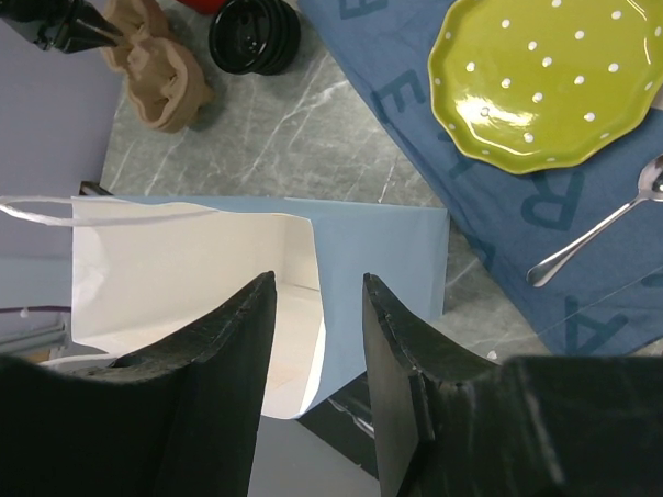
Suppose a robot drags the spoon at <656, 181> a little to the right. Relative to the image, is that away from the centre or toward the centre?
Away from the centre.
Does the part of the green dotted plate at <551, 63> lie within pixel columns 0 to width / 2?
No.
